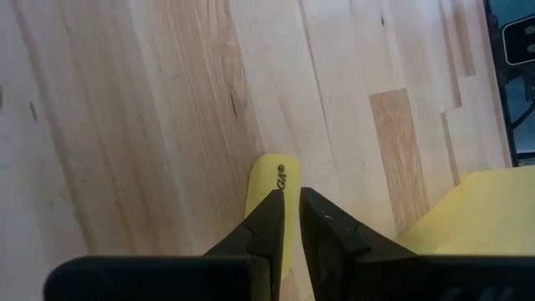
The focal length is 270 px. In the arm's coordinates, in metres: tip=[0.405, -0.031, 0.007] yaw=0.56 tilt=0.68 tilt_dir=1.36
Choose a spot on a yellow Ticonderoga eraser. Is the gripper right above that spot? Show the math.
Yellow Ticonderoga eraser: at (276, 174)
Where the gripper would land: (267, 197)
Offset right in the picture ~ 0.002 m
Offset up in the picture ~ 0.011 m
Picture right, in the arm's axes = (cos(yaw), sin(yaw)) = (cos(0.56), sin(0.56)) = (0.847, 0.531)
Picture up, in the arm's axes = (-sin(yaw), cos(yaw)) = (-0.531, 0.847)
Move = offset right * picture right + offset up * picture up = 0.002 * (0.847, 0.531) + 0.011 * (-0.531, 0.847) = (-0.004, 0.010) m
New position = tip + move = (0.405, -0.031) + (-0.004, 0.010) = (0.401, -0.021) m
Length of the move = sqrt((-0.004)**2 + 0.010**2) = 0.011 m
Lined up (within 0.02 m)? 0.011 < 0.02, so yes
